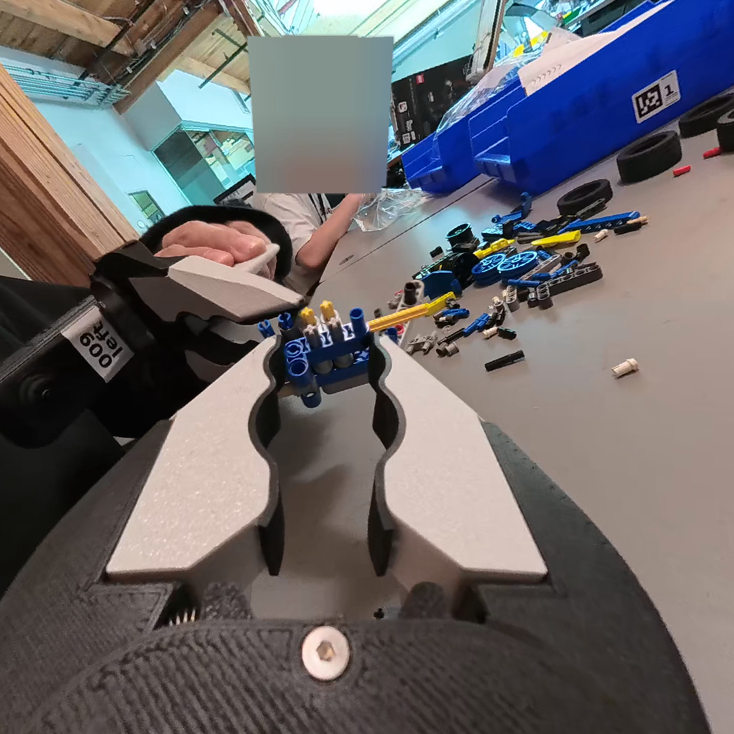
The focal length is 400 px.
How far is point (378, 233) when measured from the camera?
876 mm

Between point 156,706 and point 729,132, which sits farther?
point 729,132

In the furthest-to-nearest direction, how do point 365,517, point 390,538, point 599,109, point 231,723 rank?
1. point 599,109
2. point 365,517
3. point 390,538
4. point 231,723

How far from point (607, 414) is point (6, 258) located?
3.468 m

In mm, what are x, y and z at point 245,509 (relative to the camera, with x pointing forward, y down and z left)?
(69, 26, 22)

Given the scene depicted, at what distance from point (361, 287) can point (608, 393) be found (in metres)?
0.444

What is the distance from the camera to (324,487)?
25.5 centimetres

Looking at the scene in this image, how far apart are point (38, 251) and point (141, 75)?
198.84 inches

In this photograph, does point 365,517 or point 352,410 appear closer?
point 365,517

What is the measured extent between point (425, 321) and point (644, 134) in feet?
1.101

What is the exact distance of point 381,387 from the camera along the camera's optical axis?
0.106 meters

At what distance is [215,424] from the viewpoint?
8.8cm

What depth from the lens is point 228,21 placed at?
15.961ft

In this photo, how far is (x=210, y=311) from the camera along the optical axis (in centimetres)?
16.5

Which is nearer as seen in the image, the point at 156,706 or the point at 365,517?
the point at 156,706

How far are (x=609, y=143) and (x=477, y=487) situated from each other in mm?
539

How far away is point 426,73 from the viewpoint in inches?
58.12

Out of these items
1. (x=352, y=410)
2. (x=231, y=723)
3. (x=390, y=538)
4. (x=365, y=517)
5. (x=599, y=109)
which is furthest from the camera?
(x=599, y=109)

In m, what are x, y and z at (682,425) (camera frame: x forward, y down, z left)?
(0.174, 0.024, -0.124)

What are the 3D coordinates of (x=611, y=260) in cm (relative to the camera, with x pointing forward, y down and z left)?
(30.2, -7.4, -16.8)

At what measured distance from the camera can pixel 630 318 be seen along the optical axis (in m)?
0.243

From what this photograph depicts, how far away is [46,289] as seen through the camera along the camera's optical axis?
0.389m

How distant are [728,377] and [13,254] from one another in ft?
3.398
